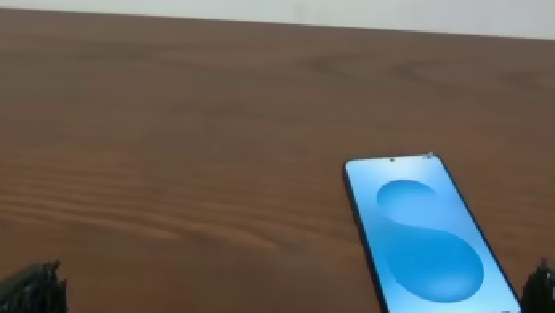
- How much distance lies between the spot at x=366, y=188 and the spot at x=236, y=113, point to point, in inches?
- Around 5.8 inches.
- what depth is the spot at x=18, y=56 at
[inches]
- Around 21.4 inches.
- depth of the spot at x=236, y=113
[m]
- Around 0.457 meters.
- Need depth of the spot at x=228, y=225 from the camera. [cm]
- Around 34.9 centimeters.
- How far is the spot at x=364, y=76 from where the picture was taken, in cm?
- Around 51.0 centimeters.
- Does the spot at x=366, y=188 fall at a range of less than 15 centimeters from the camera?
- No.
